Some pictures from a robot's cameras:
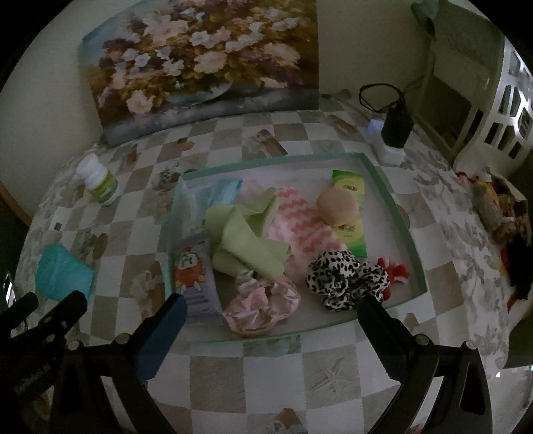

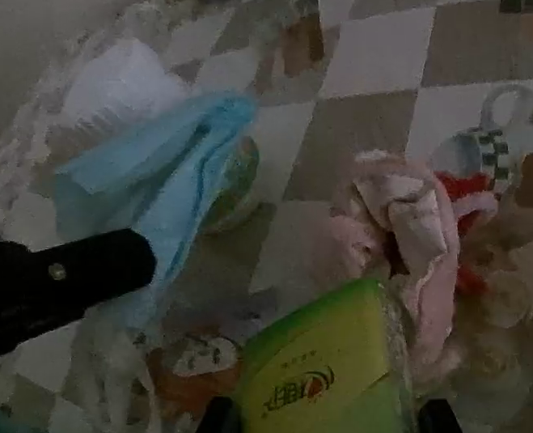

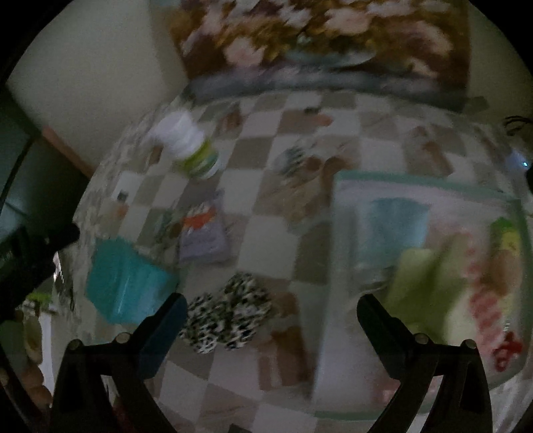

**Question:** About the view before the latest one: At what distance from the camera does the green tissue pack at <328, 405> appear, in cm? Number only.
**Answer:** 10.2

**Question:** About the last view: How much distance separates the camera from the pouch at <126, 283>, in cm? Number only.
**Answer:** 15.1

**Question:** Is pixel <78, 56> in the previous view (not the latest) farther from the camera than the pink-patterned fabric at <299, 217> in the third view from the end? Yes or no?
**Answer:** yes

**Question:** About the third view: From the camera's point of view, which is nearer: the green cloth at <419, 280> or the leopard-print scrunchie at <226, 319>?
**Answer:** green cloth

